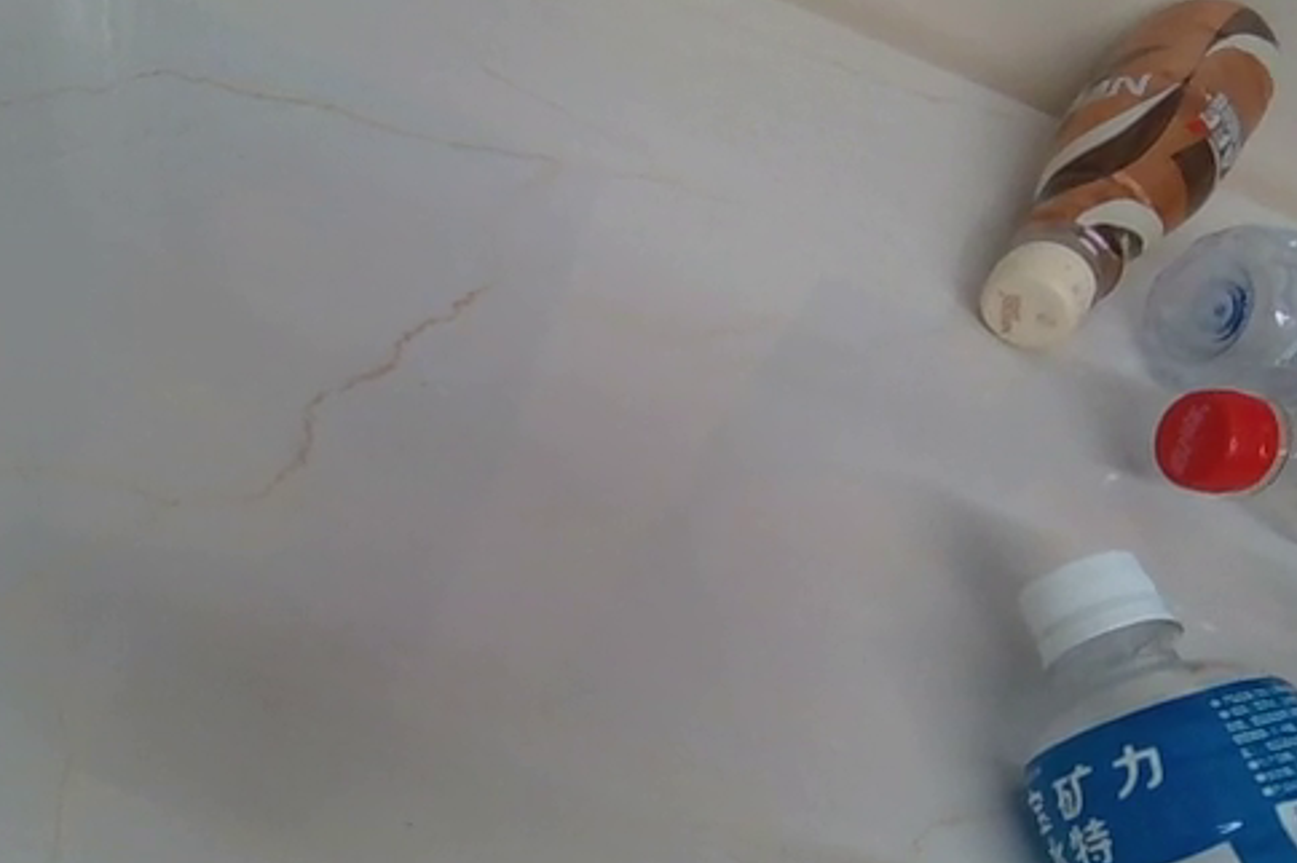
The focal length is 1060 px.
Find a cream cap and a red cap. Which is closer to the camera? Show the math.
Cream cap: at (1041, 296), depth ~ 33.5 cm
Red cap: at (1231, 443), depth ~ 29.5 cm
Depths: 29.5 < 33.5
Closer: red cap
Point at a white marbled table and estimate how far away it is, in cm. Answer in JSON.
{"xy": [333, 443], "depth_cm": 27.0}
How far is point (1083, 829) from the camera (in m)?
0.233
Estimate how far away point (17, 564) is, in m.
0.234
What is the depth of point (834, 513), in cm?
29.9
